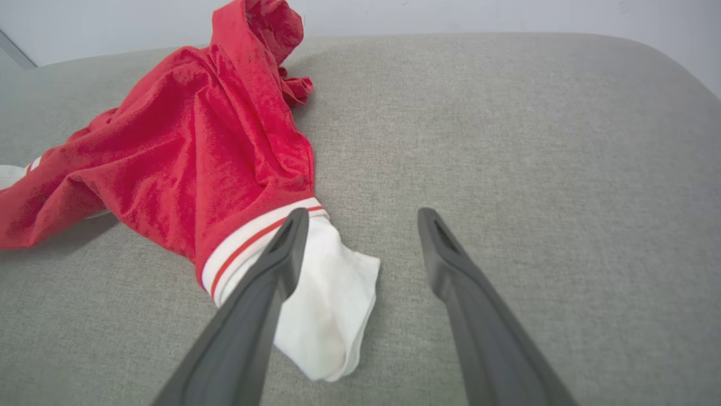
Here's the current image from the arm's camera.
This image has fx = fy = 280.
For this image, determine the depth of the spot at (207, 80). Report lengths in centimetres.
roughly 22.7 centimetres
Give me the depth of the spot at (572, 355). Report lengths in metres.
roughly 0.134 metres
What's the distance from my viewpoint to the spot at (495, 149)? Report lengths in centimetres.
roughly 21.2 centimetres
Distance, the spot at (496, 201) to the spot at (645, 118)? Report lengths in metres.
roughly 0.177 metres
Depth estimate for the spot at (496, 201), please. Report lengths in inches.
roughly 7.3 inches
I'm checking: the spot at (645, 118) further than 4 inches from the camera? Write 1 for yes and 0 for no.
1
